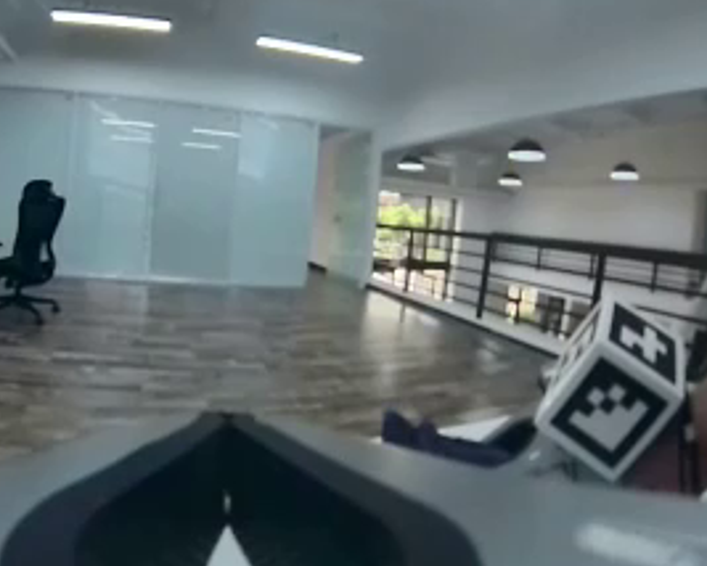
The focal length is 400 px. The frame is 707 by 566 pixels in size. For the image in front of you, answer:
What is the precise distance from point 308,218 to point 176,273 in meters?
1.789

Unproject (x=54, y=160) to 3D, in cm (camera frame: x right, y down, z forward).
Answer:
(-313.9, -129.7, 335.7)

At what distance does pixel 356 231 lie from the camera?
18.169 ft

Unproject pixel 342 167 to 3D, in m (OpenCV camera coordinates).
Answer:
(-0.105, -1.622, 5.661)

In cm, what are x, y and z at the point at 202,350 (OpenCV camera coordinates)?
(-97.5, 47.3, 255.6)

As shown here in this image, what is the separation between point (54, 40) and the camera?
3.047 m

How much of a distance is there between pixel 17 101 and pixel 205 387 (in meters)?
3.835

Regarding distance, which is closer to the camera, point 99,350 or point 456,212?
point 99,350

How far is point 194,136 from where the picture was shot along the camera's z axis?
4113mm

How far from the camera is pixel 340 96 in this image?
4.882 meters

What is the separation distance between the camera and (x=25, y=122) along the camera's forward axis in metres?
3.105

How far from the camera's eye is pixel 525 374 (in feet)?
9.967

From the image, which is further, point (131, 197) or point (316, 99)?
point (316, 99)

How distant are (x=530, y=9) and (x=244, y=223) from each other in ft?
12.319

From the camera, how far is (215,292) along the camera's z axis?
416.7 cm

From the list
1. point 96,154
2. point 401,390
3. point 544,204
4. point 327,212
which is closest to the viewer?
point 401,390

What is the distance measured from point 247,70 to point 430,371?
3.817 metres

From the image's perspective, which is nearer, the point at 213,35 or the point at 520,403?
the point at 520,403

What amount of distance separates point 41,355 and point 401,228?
4.147 m

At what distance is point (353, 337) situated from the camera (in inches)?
132.77

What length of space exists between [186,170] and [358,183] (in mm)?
2334

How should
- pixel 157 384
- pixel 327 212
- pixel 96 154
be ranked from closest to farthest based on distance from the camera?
pixel 157 384, pixel 96 154, pixel 327 212

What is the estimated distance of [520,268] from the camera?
445.7 cm
